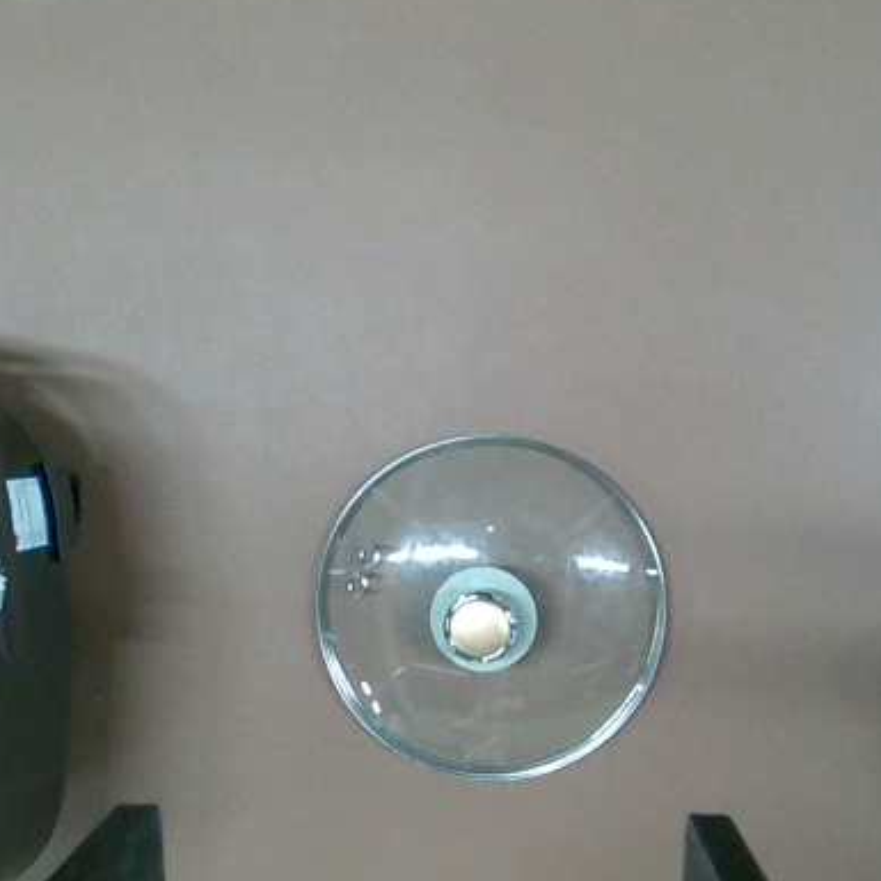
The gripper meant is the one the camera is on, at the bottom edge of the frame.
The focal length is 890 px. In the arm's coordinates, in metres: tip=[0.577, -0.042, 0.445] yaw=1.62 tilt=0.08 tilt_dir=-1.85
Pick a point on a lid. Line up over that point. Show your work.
Lid: at (490, 598)
Where the gripper would land: (514, 581)
Offset right in the picture ≈ -0.014 m
Offset up in the picture ≈ -0.008 m
Picture right, in the arm's axes = (cos(yaw), sin(yaw)) = (cos(1.62), sin(1.62)) = (-0.049, 0.999)
Picture up, in the arm's axes = (-sin(yaw), cos(yaw)) = (-0.999, -0.049)
Move = offset right * picture right + offset up * picture up = -0.014 * (-0.049, 0.999) + (-0.008) * (-0.999, -0.049) = (0.009, -0.014) m
Goal = tip + move = (0.577, -0.042) + (0.009, -0.014) = (0.586, -0.056) m
Length of the move = sqrt(0.009^2 + (-0.014)^2) = 0.017 m
Lined up before moving (within 0.02 m)? 0.017 < 0.02, so yes
